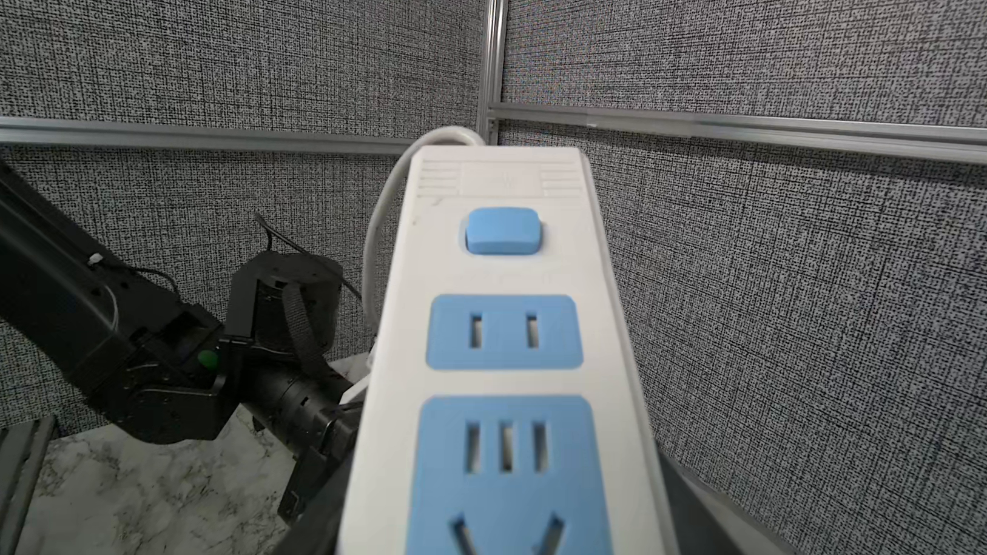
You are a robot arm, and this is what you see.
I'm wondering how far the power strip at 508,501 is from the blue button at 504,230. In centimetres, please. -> 5.9cm
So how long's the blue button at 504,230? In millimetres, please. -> 20mm
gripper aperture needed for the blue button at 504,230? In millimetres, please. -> 13mm
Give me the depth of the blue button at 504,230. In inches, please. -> 4.3in
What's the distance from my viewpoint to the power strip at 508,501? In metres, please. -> 0.075m
